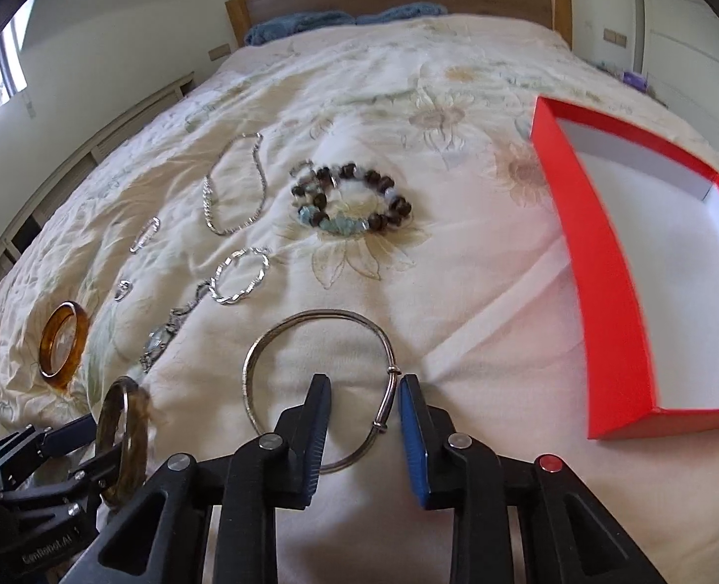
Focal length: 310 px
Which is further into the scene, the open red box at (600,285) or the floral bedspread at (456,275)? floral bedspread
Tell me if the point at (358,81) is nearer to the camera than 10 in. nope
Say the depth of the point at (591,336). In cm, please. 9.0
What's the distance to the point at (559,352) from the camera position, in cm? 9.9
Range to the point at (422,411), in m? 0.089
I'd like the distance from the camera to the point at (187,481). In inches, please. 2.2
